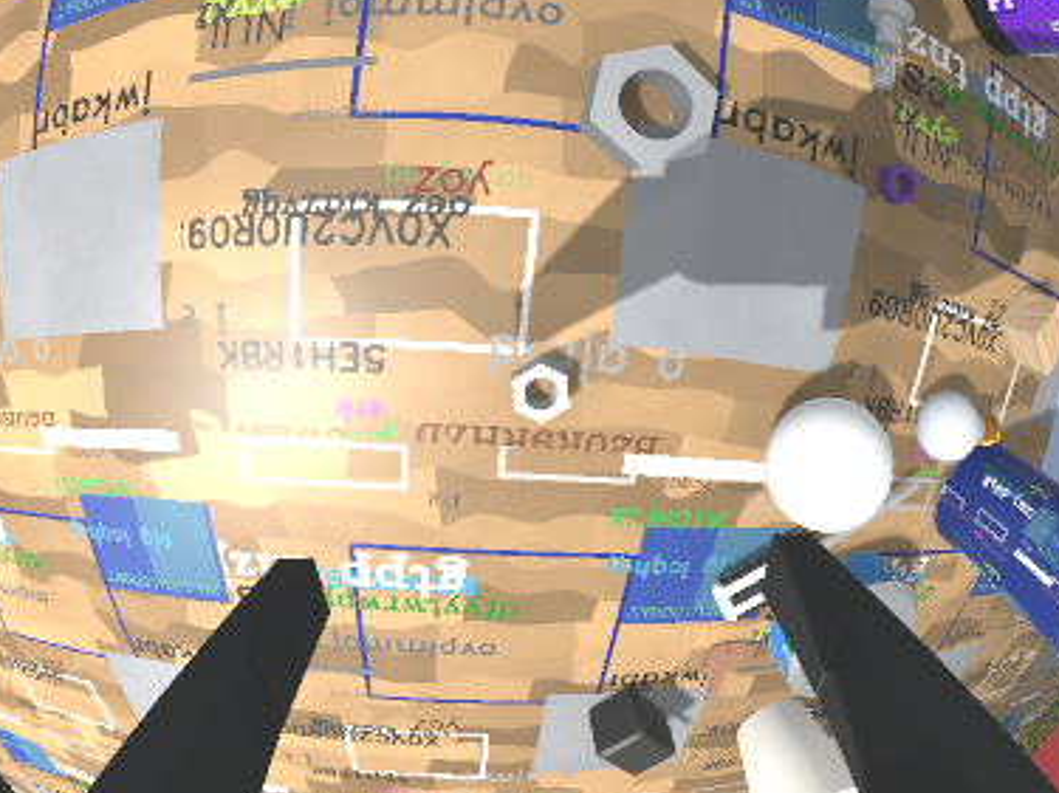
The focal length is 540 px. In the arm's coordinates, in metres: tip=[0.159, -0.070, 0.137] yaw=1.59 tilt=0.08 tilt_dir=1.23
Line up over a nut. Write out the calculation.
Nut: at (540, 404)
Going straight down, the gripper lands at: (515, 409)
Offset right in the picture ≈ 0.010 m
Offset up in the picture ≈ -0.001 m
Picture right, in the arm's axes = (cos(yaw), sin(yaw)) = (cos(1.59), sin(1.59)) = (-0.019, 1.000)
Picture up, in the arm's axes = (-sin(yaw), cos(yaw)) = (-1.000, -0.019)
Move = offset right × picture right + offset up × picture up = 0.010 × (-0.019, 1.000) + (-0.001) × (-1.000, -0.019) = (0.001, 0.010) m
Goal = tip + move = (0.159, -0.070) + (0.001, 0.010) = (0.160, -0.060) m
Distance to move = √(0.001² + 0.010²) = 0.010 m
Lined up before moving (within 0.02 m)? 0.010 < 0.02, so yes
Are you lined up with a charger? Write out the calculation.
Charger: at (631, 732)
Going straight down, the gripper lands at: (515, 409)
Offset right in the picture ≈ 0.047 m
Offset up in the picture ≈ -0.170 m
Picture right, in the arm's axes = (cos(yaw), sin(yaw)) = (cos(1.59), sin(1.59)) = (-0.019, 1.000)
Picture up, in the arm's axes = (-sin(yaw), cos(yaw)) = (-1.000, -0.019)
Move = offset right × picture right + offset up × picture up = 0.047 × (-0.019, 1.000) + (-0.170) × (-1.000, -0.019) = (0.169, 0.050) m
Goal = tip + move = (0.159, -0.070) + (0.169, 0.050) = (0.328, -0.020) m
Distance to move = √(0.169² + 0.050²) = 0.176 m
Lined up (within 0.02 m)? 0.176 ≥ 0.02, so no
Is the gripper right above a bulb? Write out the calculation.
Bulb: at (953, 427)
Going straight down, the gripper lands at: (515, 409)
Offset right in the picture ≈ 0.192 m
Offset up in the picture ≈ -0.011 m
Picture right, in the arm's axes = (cos(yaw), sin(yaw)) = (cos(1.59), sin(1.59)) = (-0.019, 1.000)
Picture up, in the arm's axes = (-sin(yaw), cos(yaw)) = (-1.000, -0.019)
Move = offset right × picture right + offset up × picture up = 0.192 × (-0.019, 1.000) + (-0.011) × (-1.000, -0.019) = (0.007, 0.192) m
Goal = tip + move = (0.159, -0.070) + (0.007, 0.192) = (0.166, 0.122) m
Distance to move = √(0.007² + 0.192²) = 0.192 m
Lined up (within 0.02 m)? 0.192 ≥ 0.02, so no
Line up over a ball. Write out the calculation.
Ball: at (828, 464)
Going straight down, the gripper lands at: (515, 409)
Offset right in the picture ≈ 0.107 m
Offset up in the picture ≈ -0.013 m
Picture right, in the arm's axes = (cos(yaw), sin(yaw)) = (cos(1.59), sin(1.59)) = (-0.019, 1.000)
Picture up, in the arm's axes = (-sin(yaw), cos(yaw)) = (-1.000, -0.019)
Move = offset right × picture right + offset up × picture up = 0.107 × (-0.019, 1.000) + (-0.013) × (-1.000, -0.019) = (0.011, 0.107) m
Goal = tip + move = (0.159, -0.070) + (0.011, 0.107) = (0.170, 0.037) m
Distance to move = √(0.011² + 0.107²) = 0.108 m
Lined up before moving (within 0.02 m)? 0.108 ≥ 0.02, so no
